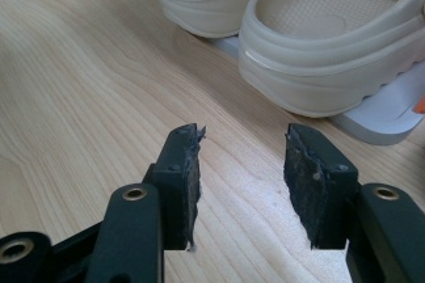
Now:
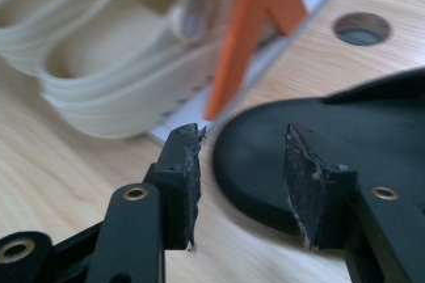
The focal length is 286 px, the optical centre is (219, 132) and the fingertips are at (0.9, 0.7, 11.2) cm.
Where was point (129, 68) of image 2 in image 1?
[370, 35]
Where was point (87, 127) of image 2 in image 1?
[285, 96]
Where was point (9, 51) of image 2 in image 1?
[181, 1]
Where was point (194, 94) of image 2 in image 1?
[394, 81]
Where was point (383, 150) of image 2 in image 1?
out of view
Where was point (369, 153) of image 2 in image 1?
out of view
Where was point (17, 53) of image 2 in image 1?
[189, 3]
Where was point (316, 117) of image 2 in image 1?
out of view
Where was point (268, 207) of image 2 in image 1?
out of view
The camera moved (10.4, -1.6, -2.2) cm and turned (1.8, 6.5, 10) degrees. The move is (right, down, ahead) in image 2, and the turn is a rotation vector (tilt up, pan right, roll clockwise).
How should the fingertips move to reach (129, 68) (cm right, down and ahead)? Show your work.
Match in image 1: (370, 35)
Lens distortion: small
Corrected for the turn = (370, 35) rotated by (-1.8, -6.5, -10) degrees = (313, 29)
Shift in x = 313 - 129 = 184 px
Pixels from centre = 313 - 219 = 94 px
Depth = (focal length * move right - pixels from centre * move ahead) / shift = (286 * 10.4 - 94 * (-2.2)) / 184 = (2974.4 - (-206.8)) / 184 = 3181.2 / 184 = 17.3 cm
Right of the camera = (x - centre x) * depth / focal length = (129 - 219) * 17.3 / 286 = -5.4 cm
Down from the camera = (y - centre y) * depth / focal length = (68 - 132) * 17.3 / 286 = -3.9 cm
From the fingertips = (right, down, depth) - fingertips = (-5.4, -3.9, 17.3) - (0.9, 0.7, 11.2) = (-6.3, -4.6, 6.1) cm
If I closed now, would that point be between the fingertips? no
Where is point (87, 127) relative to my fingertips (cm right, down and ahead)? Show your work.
Match in image 1: (285, 96)
Lens distortion: small
Corrected for the turn = (285, 96) rotated by (-1.8, -6.5, -10) degrees = (245, 98)
Shift in x = 245 - 87 = 158 px
Pixels from centre = 245 - 219 = 26 px
Depth = (focal length * move right - pixels from centre * move ahead) / shift = (286 * 10.4 - 26 * (-2.2)) / 158 = (2974.4 - (-57.2)) / 158 = 3031.6 / 158 = 19.2 cm
Right of the camera = (x - centre x) * depth / focal length = (87 - 219) * 19.2 / 286 = -8.9 cm
Down from the camera = (y - centre y) * depth / focal length = (127 - 132) * 19.2 / 286 = -0.3 cm
From the fingertips = (right, down, depth) - fingertips = (-8.9, -0.3, 19.2) - (0.9, 0.7, 11.2) = (-9.8, -1.0, 8.0) cm
If I closed now, would that point be between the fingertips? no
